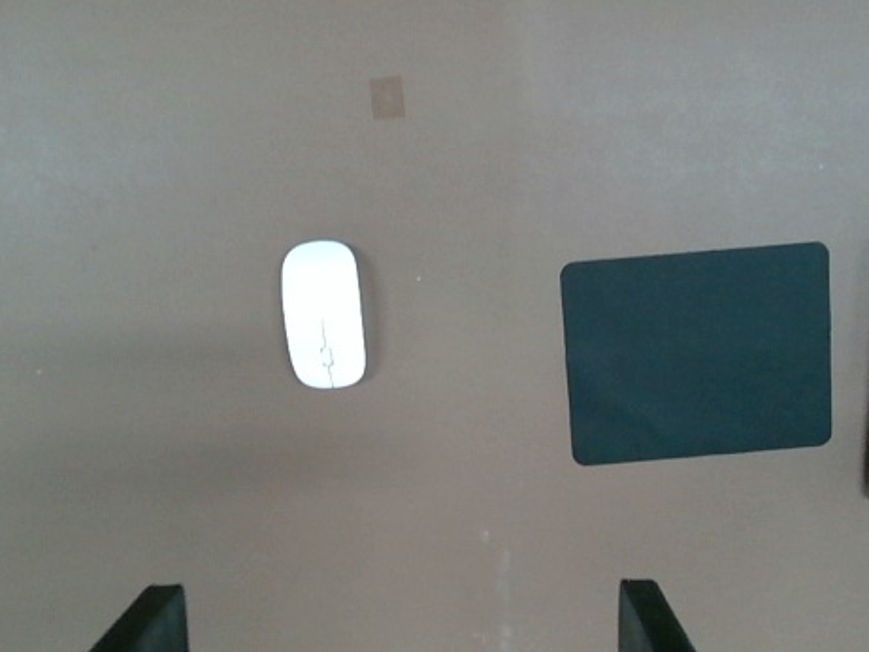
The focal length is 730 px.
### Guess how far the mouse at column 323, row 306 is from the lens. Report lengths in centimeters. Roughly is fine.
Around 56 centimeters.

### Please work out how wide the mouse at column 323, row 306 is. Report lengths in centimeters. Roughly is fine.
Around 6 centimeters.

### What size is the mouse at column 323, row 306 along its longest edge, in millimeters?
Around 114 millimeters.

